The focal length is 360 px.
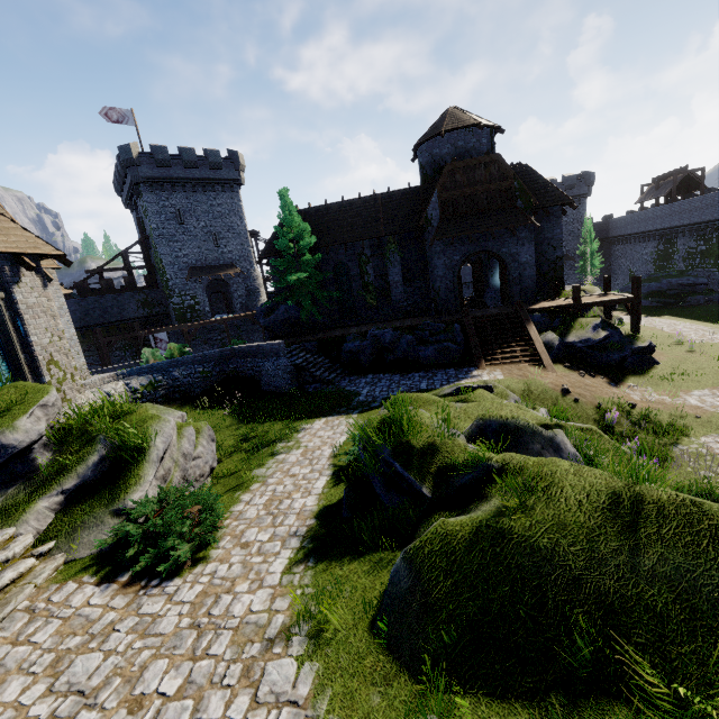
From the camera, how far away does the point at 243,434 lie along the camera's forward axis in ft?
45.4

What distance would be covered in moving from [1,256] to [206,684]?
48.6 ft

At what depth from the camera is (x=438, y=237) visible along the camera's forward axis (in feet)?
72.1

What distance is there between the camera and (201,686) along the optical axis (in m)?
4.32

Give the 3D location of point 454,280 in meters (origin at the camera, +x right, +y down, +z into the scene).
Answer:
(6.05, -5.05, 22.92)

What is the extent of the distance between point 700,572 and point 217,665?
18.8ft

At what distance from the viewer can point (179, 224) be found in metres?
36.9

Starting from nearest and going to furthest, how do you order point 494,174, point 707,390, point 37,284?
1. point 37,284
2. point 707,390
3. point 494,174

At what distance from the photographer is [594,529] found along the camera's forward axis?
4.41m

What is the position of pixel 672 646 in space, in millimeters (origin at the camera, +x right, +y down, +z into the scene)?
(3061, 2809, 3518)

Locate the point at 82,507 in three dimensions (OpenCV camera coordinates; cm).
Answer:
(-568, 303, 738)

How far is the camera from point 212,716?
3.98m

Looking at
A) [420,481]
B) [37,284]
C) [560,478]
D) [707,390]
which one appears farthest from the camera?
[707,390]

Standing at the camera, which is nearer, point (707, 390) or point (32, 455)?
point (32, 455)

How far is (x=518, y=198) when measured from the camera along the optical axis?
70.6 ft

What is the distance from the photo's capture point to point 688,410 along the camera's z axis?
14.5m

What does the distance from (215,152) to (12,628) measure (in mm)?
42298

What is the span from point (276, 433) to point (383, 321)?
46.0 ft

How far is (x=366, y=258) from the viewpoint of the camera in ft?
86.4

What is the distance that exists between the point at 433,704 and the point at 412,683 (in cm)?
29

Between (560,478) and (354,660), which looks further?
(560,478)

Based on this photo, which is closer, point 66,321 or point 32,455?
point 32,455

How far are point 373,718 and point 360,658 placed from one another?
0.63 meters
